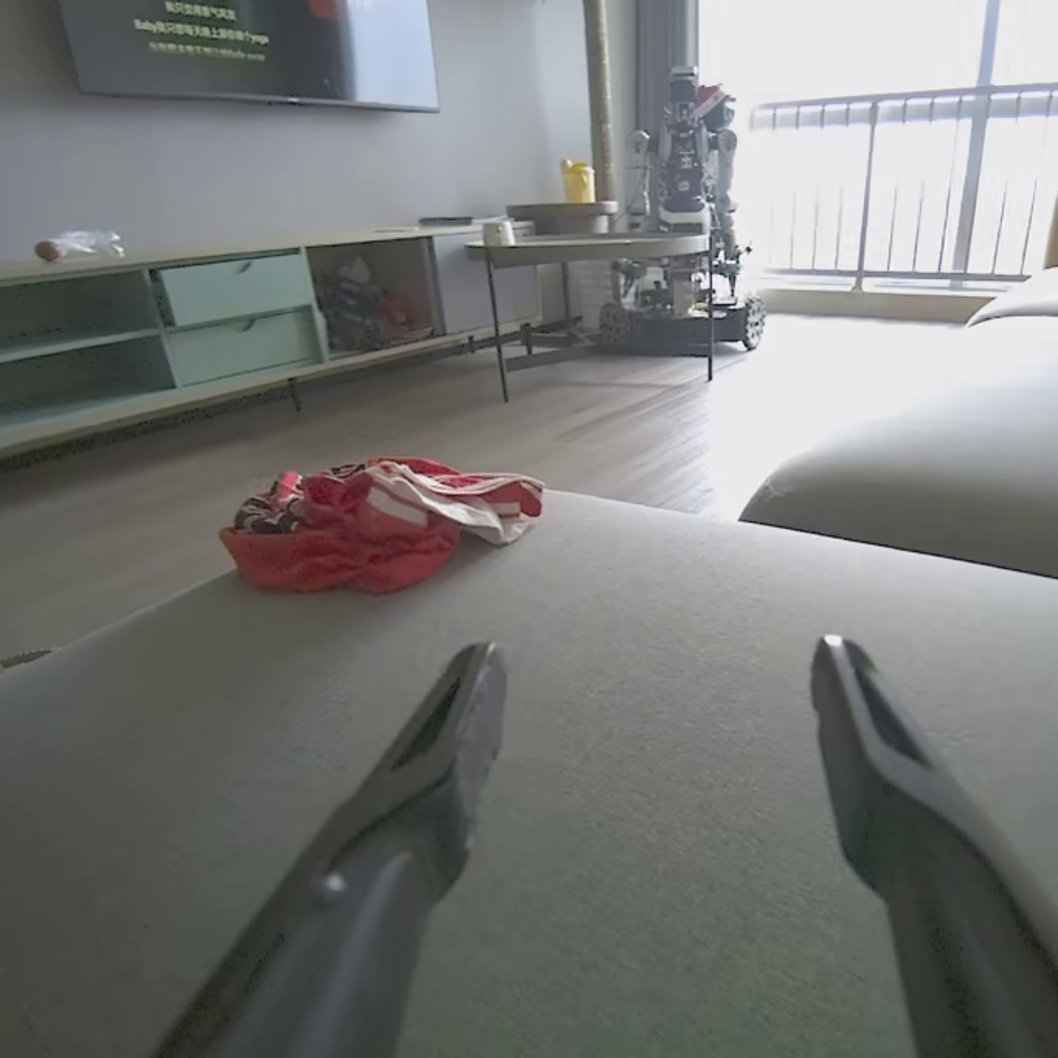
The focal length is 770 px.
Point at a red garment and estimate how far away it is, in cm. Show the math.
Location: (352, 526)
Endpoints: (235, 525), (531, 525)
Span in the image = 531 − 235 = 296 px
Physical span ≈ 19.3 cm
Distance from the camera = focal length × physical span / span in the image = 770 × 19.3 / 296 = 50.2 cm
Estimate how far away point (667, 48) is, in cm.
347.5
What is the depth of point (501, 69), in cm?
297.0
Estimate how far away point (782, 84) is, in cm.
351.8
